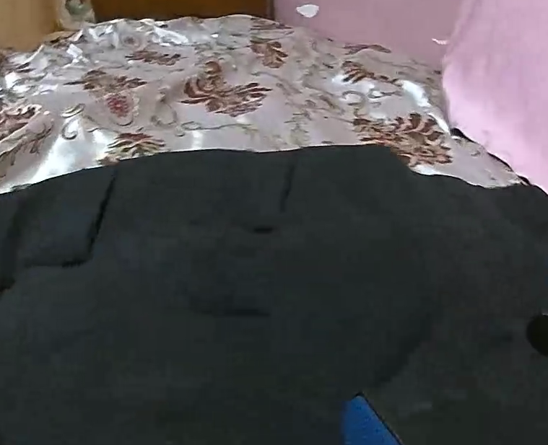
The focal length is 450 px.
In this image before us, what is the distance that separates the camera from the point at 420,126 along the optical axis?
65.8 cm

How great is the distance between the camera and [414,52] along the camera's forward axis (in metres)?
1.154

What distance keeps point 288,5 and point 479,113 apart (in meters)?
1.118

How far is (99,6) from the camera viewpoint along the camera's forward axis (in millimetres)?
1273

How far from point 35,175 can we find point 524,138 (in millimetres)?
749

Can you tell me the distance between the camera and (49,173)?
40.3cm

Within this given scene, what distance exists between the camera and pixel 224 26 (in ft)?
4.364

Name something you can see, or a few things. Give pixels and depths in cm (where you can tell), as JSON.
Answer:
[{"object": "floral bedspread", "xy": [21, 111], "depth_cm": 51.4}, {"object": "large black garment", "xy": [166, 328]}]

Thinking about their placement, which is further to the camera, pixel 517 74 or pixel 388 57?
pixel 388 57

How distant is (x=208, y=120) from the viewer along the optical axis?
0.590m

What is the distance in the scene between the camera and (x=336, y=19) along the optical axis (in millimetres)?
1399

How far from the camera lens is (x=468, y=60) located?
0.786 meters

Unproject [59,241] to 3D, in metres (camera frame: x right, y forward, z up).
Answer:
(-0.084, 0.160, -0.007)

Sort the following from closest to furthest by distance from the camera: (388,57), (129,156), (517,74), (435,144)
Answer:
(129,156) → (435,144) → (517,74) → (388,57)

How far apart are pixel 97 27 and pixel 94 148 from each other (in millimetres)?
914

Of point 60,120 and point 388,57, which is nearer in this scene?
point 60,120

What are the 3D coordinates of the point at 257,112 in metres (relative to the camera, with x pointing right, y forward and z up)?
(-0.020, 0.641, 0.160)

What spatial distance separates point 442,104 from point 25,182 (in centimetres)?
69.3
